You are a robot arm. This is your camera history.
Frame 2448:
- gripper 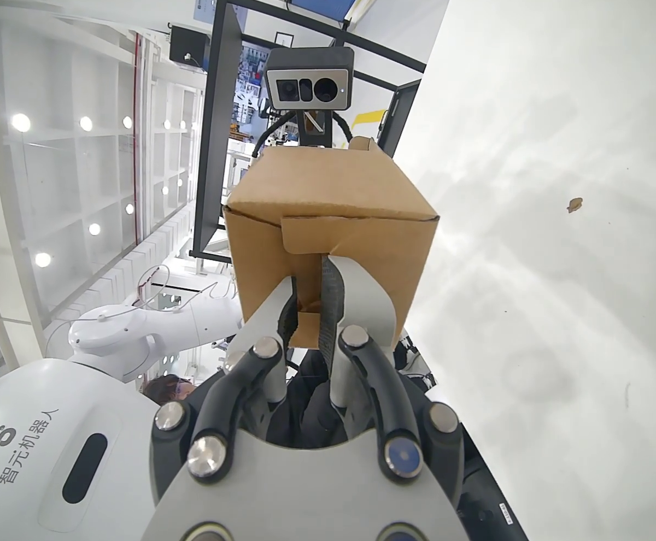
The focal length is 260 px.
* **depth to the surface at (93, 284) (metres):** 3.592
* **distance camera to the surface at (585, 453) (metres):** 0.191
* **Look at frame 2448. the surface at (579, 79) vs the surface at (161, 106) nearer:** surface at (579, 79)
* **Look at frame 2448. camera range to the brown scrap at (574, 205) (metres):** 0.230
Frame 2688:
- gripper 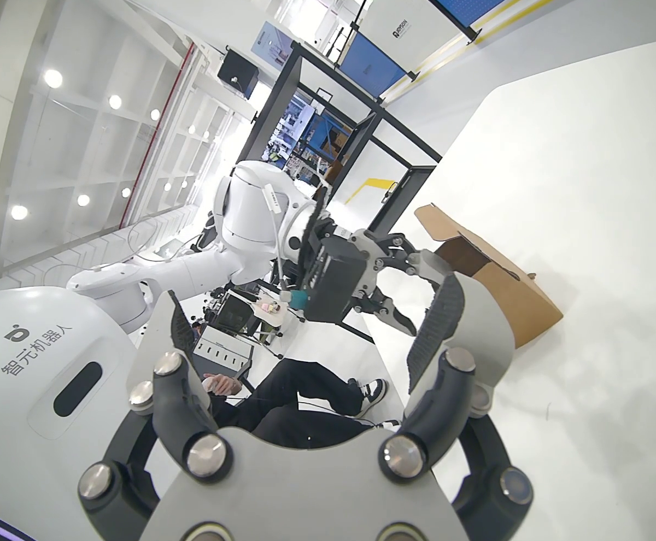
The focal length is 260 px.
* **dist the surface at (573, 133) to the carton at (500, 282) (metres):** 0.293
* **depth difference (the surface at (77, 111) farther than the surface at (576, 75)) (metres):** 2.638
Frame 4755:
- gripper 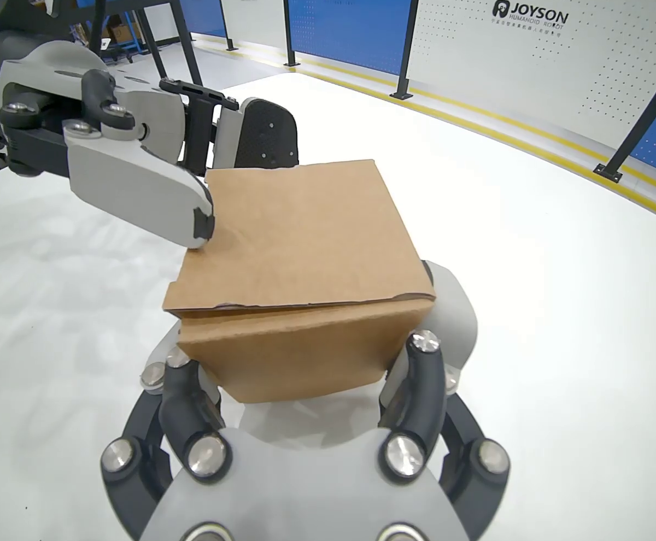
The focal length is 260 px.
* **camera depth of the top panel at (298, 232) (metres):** 0.100
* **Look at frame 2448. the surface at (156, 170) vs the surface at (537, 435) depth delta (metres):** 4.255
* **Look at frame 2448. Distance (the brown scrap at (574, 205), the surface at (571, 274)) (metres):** 0.062
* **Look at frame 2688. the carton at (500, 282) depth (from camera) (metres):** 0.256
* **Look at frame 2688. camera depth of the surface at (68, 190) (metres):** 3.372
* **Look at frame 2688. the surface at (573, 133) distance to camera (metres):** 0.358
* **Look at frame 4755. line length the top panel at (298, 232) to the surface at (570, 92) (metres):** 2.039
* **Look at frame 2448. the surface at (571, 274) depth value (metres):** 0.226
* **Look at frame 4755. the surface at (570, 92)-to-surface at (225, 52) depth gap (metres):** 1.697
